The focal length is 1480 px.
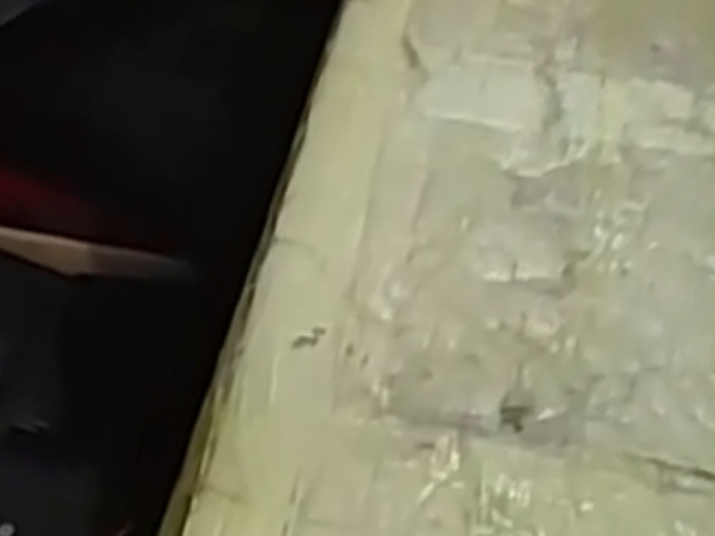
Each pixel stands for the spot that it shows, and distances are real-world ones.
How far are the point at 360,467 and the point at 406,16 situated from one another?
22.6 centimetres

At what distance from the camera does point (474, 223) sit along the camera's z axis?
0.49 m

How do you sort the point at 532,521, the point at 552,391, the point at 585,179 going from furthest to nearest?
the point at 585,179
the point at 552,391
the point at 532,521

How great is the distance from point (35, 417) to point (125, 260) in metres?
0.15

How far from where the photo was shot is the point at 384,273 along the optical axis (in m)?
0.46

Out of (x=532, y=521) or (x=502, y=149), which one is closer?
(x=532, y=521)

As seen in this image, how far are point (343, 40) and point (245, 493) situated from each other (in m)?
0.22

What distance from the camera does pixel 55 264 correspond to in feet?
3.18

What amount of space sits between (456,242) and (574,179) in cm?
6.0

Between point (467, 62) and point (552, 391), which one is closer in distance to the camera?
point (552, 391)

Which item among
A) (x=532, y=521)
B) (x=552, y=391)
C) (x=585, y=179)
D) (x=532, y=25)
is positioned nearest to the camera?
(x=532, y=521)

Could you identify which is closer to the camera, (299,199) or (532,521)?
(532,521)

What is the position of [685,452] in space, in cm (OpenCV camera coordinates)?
(9.5, 5.3, 42.5)

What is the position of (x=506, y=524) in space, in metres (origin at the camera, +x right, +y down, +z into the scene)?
(0.040, 0.069, 0.400)

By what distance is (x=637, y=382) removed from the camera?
44.6 cm

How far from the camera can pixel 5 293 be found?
0.94 meters

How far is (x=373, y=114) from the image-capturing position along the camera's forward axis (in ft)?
1.73

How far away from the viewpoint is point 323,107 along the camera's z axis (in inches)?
20.99

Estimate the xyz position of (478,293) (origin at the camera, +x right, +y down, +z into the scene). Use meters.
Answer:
(0.038, 0.008, 0.469)

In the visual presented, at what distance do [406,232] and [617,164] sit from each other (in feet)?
0.31

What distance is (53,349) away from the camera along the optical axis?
89.2 centimetres

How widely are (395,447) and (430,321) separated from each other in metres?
0.05

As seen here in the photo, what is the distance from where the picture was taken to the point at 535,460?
0.42m
